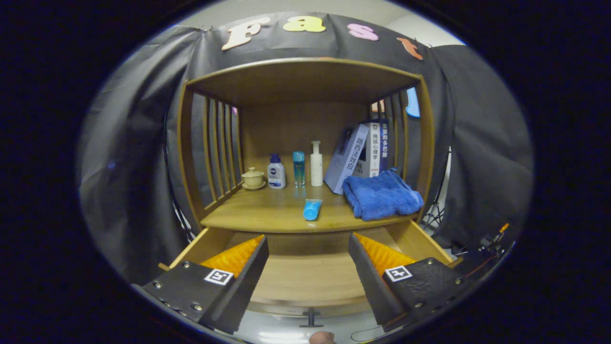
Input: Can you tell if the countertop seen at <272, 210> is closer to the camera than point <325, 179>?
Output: yes
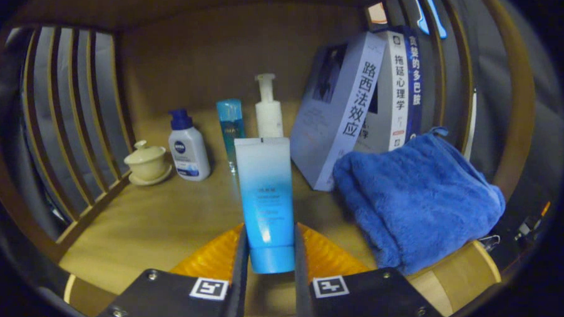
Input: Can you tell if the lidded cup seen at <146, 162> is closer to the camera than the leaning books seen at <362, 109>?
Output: no
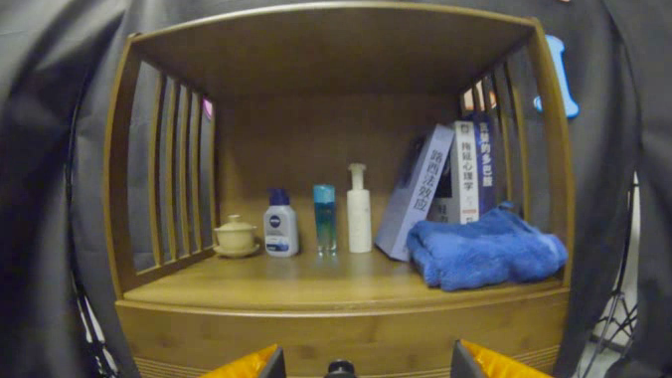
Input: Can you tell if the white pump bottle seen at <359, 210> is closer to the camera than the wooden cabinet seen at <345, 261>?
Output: no
